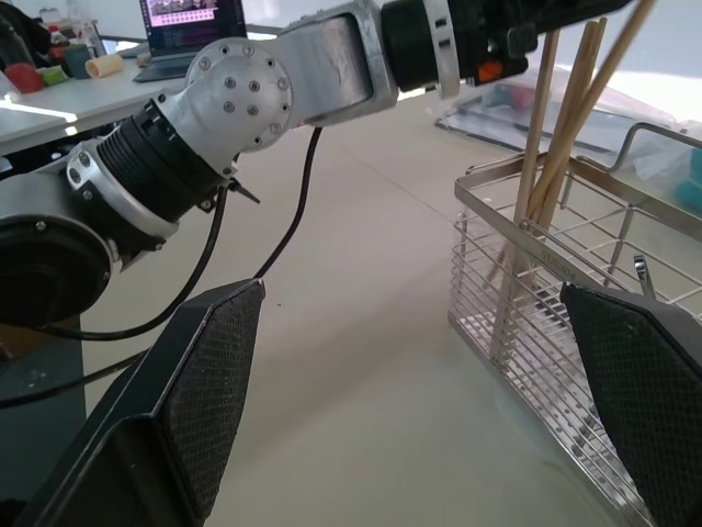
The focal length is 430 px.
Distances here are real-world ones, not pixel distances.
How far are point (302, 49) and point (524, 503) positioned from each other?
0.281m

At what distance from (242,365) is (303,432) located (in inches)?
9.20

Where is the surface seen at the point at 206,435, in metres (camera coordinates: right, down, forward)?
(-0.022, 0.028, 0.069)

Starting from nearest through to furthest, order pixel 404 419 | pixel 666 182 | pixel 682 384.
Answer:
1. pixel 682 384
2. pixel 404 419
3. pixel 666 182

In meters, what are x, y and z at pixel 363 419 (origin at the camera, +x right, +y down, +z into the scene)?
(0.012, 0.110, 0.304)

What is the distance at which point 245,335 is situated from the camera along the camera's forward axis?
0.090 metres

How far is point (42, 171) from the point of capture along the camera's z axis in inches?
8.86

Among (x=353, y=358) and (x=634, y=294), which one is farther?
(x=353, y=358)

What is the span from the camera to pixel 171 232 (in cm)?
25.0

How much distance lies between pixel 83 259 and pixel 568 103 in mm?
270

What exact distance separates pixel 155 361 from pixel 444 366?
0.297 m

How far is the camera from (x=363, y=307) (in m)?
0.392

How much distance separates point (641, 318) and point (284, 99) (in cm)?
19.7

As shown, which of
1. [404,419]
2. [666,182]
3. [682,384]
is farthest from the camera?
[666,182]

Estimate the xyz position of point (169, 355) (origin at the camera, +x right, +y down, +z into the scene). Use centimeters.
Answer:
(-2.7, 1.4, 6.6)

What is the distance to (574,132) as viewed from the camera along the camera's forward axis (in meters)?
0.243

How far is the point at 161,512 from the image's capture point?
0.201 feet

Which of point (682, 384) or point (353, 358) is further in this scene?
point (353, 358)

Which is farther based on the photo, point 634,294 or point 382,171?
point 382,171

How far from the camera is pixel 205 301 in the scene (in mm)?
79

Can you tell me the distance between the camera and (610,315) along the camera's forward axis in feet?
0.271

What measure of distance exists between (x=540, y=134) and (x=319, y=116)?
0.137m

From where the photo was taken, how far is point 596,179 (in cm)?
26.0
